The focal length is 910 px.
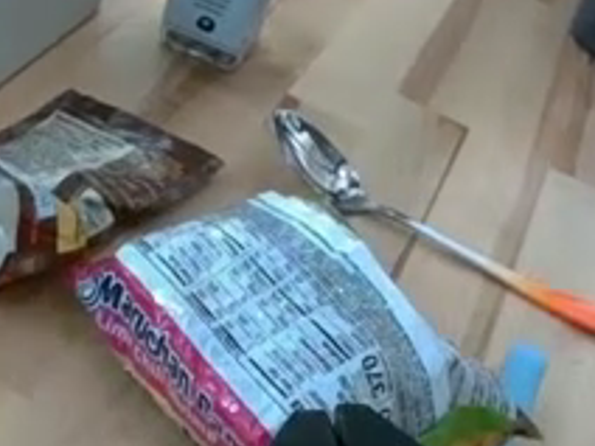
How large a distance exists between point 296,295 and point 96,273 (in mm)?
67

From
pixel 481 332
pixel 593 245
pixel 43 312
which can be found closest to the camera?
pixel 43 312

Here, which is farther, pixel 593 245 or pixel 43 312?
pixel 593 245

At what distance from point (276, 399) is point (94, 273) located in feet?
0.265

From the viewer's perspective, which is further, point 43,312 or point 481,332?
point 481,332

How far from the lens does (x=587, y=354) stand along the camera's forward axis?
374 millimetres

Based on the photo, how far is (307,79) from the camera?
1.525ft

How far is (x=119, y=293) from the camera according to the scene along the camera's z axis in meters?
0.283

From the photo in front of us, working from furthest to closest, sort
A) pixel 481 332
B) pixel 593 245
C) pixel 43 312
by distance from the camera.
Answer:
pixel 593 245 → pixel 481 332 → pixel 43 312

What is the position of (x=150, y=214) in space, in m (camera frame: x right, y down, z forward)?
(-0.058, -0.003, 0.356)

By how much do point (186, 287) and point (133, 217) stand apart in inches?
3.18

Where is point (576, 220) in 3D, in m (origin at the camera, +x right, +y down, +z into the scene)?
(0.132, 0.000, 0.443)

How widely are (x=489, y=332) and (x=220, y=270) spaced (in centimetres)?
13.6

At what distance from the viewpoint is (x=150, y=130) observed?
38.9 centimetres

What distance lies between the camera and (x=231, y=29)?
0.436m

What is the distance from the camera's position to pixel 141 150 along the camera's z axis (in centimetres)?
37.4

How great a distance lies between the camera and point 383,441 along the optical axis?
9.4 centimetres

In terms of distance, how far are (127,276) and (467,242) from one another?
178 mm

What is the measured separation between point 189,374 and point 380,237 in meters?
0.151

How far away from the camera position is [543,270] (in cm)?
40.6

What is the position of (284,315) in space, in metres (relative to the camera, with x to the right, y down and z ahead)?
(-0.004, 0.028, 0.267)

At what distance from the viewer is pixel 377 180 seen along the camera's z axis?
0.420m
